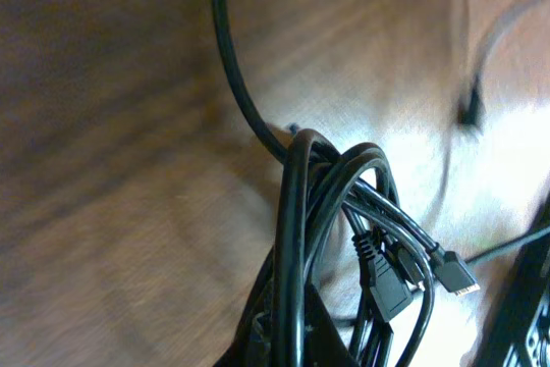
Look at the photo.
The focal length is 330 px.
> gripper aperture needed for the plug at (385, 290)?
About 0.7 in.
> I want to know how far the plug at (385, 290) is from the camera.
About 6.4 in.
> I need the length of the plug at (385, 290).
About 1.7 in.
